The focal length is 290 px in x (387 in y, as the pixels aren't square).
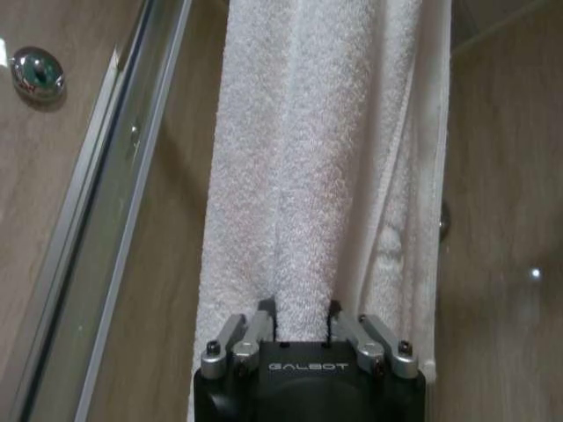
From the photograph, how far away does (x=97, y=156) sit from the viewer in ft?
2.140

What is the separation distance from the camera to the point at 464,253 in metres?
0.785

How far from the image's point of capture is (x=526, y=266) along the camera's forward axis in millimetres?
672

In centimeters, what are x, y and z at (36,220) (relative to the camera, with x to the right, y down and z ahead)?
(-51.5, 0.8, 59.3)

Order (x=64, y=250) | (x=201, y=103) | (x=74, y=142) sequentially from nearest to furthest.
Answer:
(x=64, y=250)
(x=74, y=142)
(x=201, y=103)

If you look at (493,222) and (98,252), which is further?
(493,222)

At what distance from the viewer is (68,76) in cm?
66.8

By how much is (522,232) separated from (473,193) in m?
0.141

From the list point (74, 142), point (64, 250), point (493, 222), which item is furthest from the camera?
point (493, 222)

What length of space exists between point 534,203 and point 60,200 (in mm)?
1101

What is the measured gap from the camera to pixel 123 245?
299 mm

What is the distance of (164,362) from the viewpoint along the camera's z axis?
2.250 feet

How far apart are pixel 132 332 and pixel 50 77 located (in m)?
0.461

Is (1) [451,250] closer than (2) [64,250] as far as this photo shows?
No

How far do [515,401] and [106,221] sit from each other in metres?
0.940

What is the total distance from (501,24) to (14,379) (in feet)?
4.351

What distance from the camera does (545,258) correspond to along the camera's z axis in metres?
0.645

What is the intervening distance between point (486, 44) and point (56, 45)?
1.167 meters

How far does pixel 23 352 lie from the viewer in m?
0.518

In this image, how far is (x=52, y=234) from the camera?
1.967ft

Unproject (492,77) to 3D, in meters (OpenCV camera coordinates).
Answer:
(0.609, -0.301, 0.832)

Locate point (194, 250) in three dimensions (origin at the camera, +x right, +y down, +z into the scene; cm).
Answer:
(-24.8, 7.3, 79.6)

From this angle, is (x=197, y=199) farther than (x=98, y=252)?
Yes
